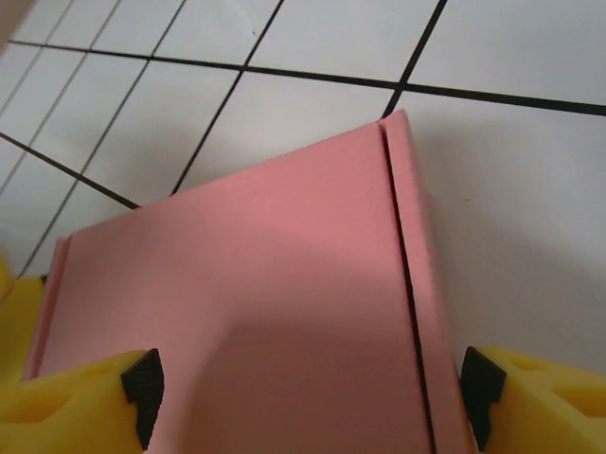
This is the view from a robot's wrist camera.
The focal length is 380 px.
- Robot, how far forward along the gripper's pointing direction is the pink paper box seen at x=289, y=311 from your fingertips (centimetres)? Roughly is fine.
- 2 cm.
